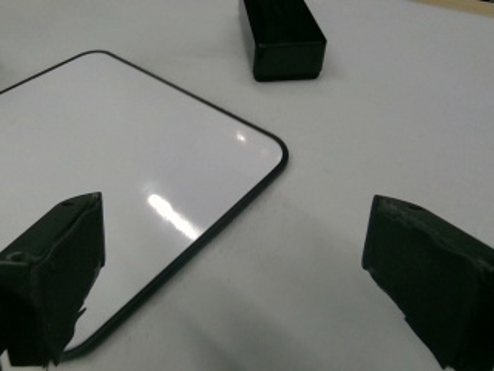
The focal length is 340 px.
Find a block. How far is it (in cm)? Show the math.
Pixel: (283, 34)
Endpoints: (250, 40), (324, 40)
Size in the image = 324 - 250 = 74 px
True size ≈ 4.9 cm
Depth = focal length * true size / size in the image = 340 * 4.9 / 74 = 22.5 cm
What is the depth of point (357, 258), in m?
0.148
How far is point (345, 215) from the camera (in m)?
0.163
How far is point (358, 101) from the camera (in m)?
0.221
